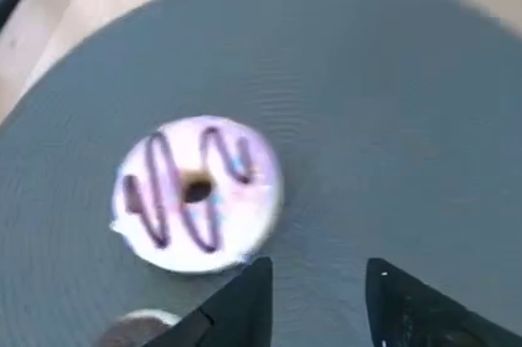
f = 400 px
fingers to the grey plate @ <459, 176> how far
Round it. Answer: 14 centimeters
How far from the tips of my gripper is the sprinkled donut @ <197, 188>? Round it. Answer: 11 centimeters
